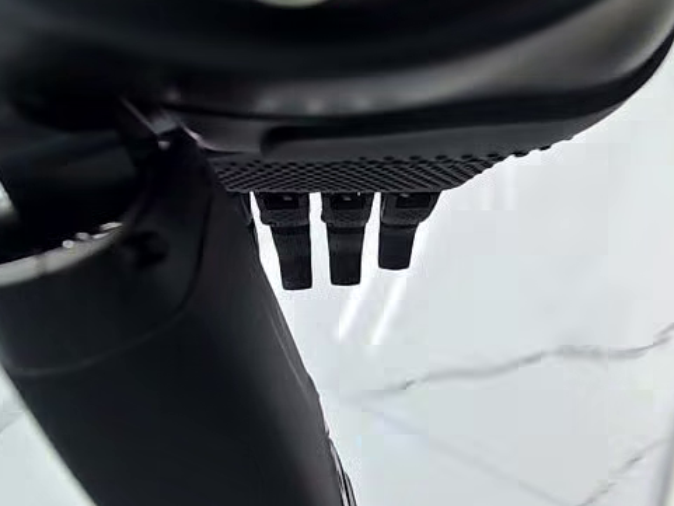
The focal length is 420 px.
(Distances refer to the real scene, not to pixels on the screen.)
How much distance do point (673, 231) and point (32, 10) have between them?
0.573 meters

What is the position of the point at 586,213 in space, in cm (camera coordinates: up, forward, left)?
(4.6, 49.8, -29.2)

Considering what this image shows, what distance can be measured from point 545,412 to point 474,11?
52.1 cm

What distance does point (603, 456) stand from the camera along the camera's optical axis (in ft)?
1.469

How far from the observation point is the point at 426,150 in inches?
2.87

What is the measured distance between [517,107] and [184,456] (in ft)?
0.234

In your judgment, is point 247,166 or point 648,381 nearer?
point 247,166

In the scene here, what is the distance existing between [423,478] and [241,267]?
54.5 centimetres

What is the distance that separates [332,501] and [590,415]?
48.0cm

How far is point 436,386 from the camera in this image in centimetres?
53.3

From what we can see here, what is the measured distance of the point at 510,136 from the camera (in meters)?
0.071

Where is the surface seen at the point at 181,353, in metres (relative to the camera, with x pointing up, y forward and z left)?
(-0.013, 0.055, 0.020)

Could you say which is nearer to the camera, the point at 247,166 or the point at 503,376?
the point at 247,166

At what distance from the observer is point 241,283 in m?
0.062

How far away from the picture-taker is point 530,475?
18.62 inches

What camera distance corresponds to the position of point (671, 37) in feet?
0.249

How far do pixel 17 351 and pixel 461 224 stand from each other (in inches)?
21.55

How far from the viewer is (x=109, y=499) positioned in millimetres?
61

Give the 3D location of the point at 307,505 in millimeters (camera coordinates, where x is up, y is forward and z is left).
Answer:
(-46, 78, 5)

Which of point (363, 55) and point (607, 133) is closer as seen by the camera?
point (363, 55)

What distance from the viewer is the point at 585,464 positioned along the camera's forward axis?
1.487 feet

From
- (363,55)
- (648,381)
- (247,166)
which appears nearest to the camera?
(363,55)

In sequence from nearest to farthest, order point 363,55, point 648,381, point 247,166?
point 363,55 < point 247,166 < point 648,381
